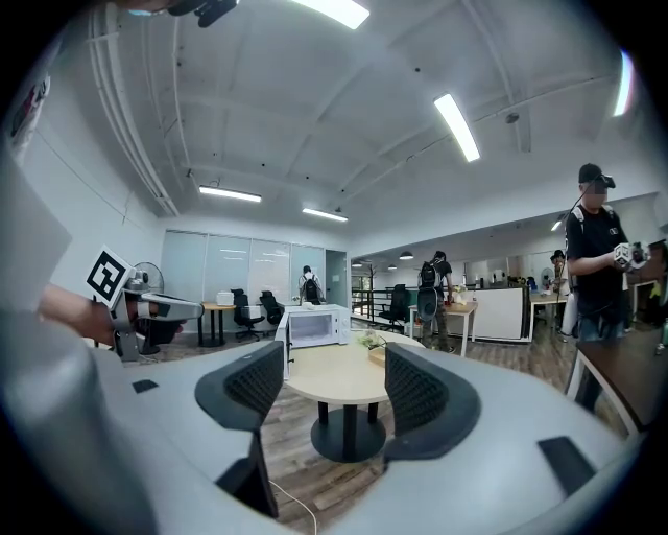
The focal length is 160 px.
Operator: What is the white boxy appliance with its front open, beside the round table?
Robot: Microwave
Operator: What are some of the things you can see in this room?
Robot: Round table, microwave, people, office chairs, fan, ceiling lights
Operator: I want the one farther from the camera, point (347, 333) or the microwave at (315, 326).
Robot: microwave at (315, 326)
Operator: Tell me which of point (212, 249) and point (461, 270) sits nearer to the lens.
Robot: point (212, 249)
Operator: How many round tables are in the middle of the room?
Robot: There is one round table in the middle of the room.
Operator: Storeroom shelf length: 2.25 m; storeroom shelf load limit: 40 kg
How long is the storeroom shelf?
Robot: The storeroom shelf is 2.25 m long.
Operator: How far back from the lens is point (192, 246) (cm)? Leave out the unit.
Robot: 312
